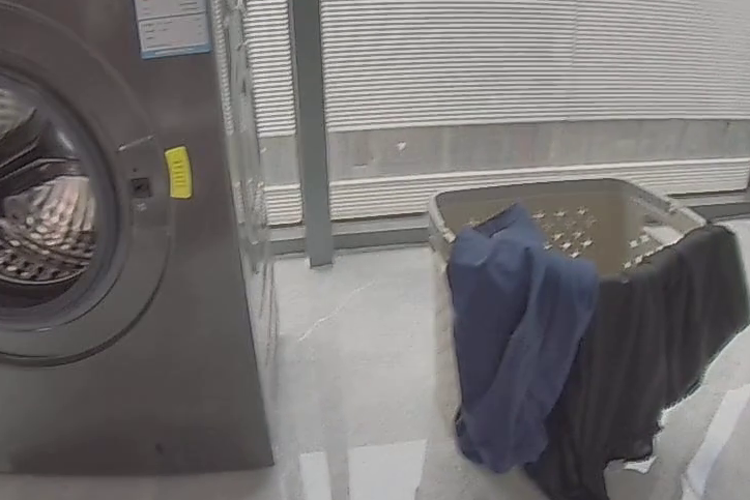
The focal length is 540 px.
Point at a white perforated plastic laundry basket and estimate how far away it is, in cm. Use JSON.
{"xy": [610, 224], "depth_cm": 87.1}
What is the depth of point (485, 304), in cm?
59.2
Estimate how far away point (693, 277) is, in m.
0.623
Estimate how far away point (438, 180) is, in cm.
146.8
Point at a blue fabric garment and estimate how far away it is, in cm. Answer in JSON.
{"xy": [520, 301], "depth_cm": 58.0}
